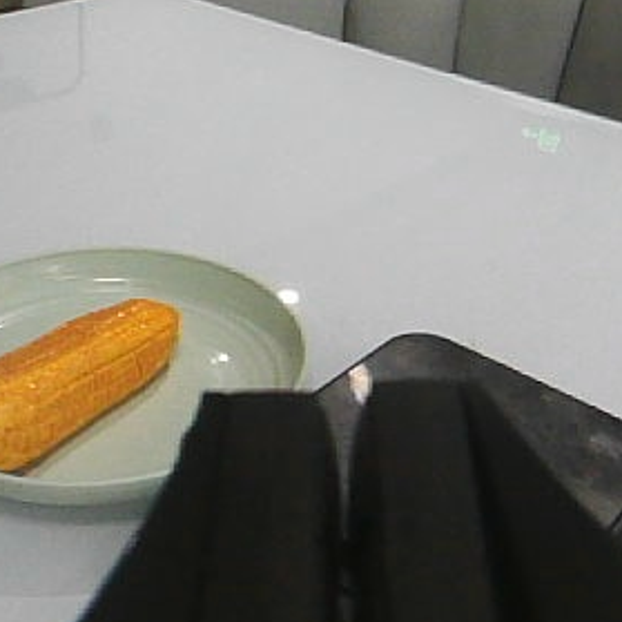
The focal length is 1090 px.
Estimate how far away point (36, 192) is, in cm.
73.4
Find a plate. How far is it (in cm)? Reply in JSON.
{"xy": [239, 342], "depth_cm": 56.3}
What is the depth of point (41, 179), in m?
0.752
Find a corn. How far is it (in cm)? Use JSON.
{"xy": [1, 415], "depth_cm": 44.9}
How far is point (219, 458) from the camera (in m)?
0.095
